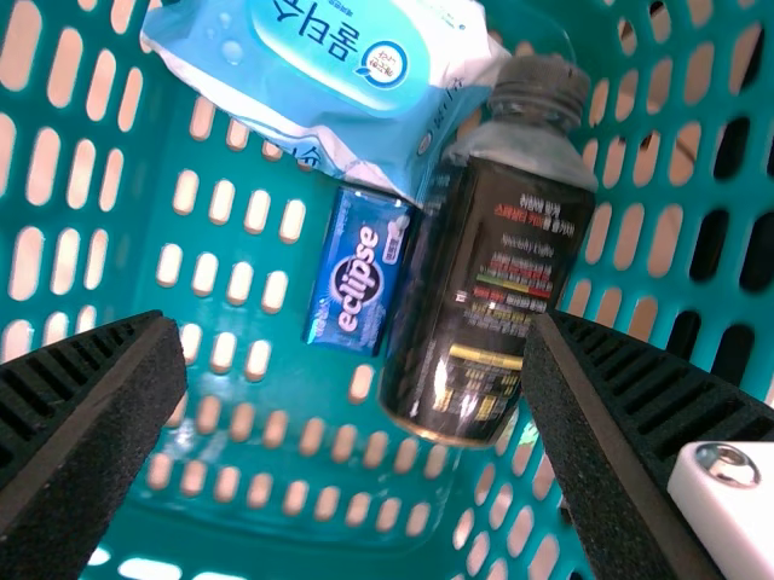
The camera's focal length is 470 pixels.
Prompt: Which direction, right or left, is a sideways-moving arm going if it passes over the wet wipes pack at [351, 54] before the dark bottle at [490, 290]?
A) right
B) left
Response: A

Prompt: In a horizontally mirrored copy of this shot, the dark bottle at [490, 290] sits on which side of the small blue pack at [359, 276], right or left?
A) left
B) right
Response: A

